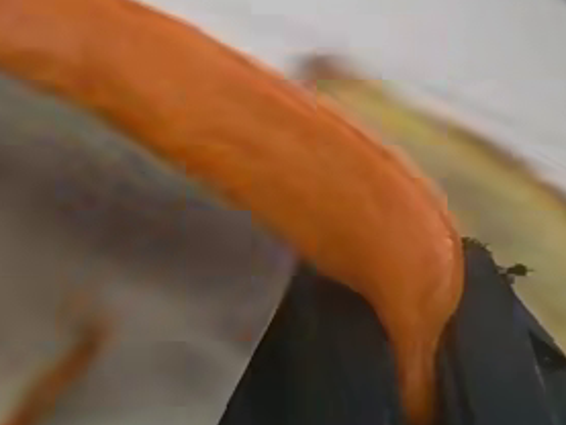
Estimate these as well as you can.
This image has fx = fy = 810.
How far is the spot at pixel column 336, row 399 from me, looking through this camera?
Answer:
6.4 cm
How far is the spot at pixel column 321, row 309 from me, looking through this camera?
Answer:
7.1 cm
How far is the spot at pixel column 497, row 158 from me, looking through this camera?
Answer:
32.0 cm
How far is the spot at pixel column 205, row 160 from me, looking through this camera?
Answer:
7.0 cm
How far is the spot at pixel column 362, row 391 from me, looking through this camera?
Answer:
6.5 cm
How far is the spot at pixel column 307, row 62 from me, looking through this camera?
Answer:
34.8 cm
